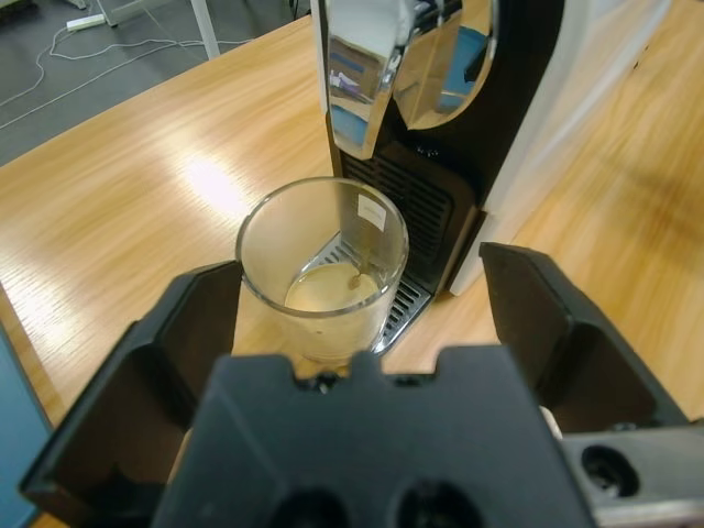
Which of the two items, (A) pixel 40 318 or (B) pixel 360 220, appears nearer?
(B) pixel 360 220

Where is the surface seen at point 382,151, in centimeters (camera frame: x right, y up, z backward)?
(1.0, 6.0, -14.7)

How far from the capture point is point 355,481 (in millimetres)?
41

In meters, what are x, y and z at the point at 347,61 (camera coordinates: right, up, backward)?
(-0.004, 0.067, -0.098)

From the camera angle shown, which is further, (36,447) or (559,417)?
(36,447)

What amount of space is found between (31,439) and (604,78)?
356mm

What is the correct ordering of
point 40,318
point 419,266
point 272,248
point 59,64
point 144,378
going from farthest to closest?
point 59,64 > point 40,318 > point 419,266 > point 272,248 > point 144,378

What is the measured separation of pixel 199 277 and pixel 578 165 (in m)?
0.36

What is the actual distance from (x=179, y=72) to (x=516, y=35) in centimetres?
219.9

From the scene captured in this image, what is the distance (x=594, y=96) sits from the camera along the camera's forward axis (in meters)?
0.15

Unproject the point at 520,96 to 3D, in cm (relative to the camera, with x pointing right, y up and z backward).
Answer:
(4.9, 5.8, -10.0)

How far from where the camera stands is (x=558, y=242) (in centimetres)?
27.0

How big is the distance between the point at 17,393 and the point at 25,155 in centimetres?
25.0

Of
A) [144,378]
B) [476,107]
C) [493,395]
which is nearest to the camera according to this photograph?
[493,395]

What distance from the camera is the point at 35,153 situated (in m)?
0.31

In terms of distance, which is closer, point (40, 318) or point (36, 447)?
point (36, 447)

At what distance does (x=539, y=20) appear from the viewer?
84 millimetres

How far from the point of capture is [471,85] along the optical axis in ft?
0.33

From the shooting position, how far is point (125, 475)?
65 millimetres

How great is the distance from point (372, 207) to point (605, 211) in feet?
0.82

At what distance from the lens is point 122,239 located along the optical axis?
0.26 meters

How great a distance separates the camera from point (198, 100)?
35.7 cm

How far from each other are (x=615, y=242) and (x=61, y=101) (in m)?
2.37
